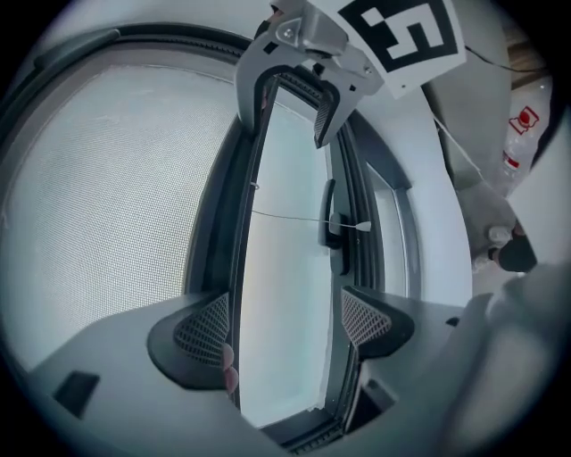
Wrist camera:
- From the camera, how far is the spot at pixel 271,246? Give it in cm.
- Approximately 20.8 centimeters.
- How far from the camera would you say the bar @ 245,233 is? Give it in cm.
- Approximately 9.9 centimeters.
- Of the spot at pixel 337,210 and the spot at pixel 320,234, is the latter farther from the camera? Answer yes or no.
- No.
